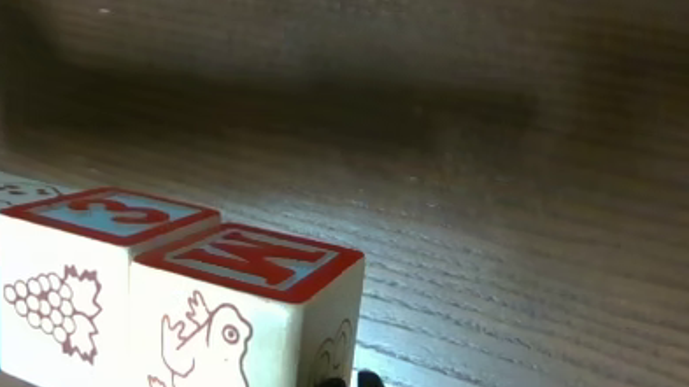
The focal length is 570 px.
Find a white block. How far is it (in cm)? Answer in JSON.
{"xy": [246, 295], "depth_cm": 7.9}
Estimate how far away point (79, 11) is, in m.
0.182
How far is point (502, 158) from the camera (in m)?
0.157
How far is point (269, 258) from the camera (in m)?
0.094
